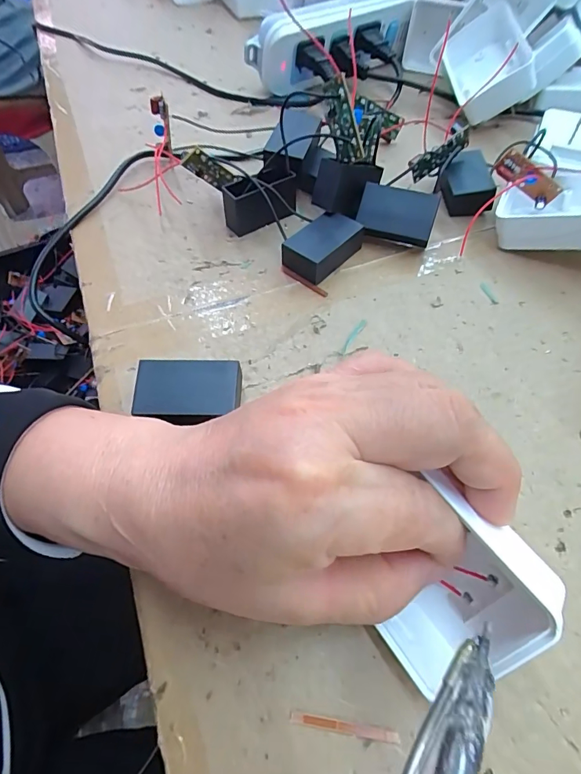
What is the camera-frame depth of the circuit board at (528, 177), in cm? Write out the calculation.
Opposite edges: (501, 157), (553, 200)
Real size across the line of sight ≈ 4.4 cm
Size in the image = √((553 - 501)² + (200 - 157)²) = 67 px
Focal length ≈ 430 px
Depth = focal length · real size / size in the image = 430 · 4.4 / 67 = 28.2 cm
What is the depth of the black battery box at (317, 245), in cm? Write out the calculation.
Opposite edges: (291, 271), (352, 219)
Real size across the line of sight ≈ 5.1 cm
Size in the image = √((352 - 291)² + (271 - 219)²) = 80 px
Depth = focal length · real size / size in the image = 430 · 5.1 / 80 = 27.4 cm
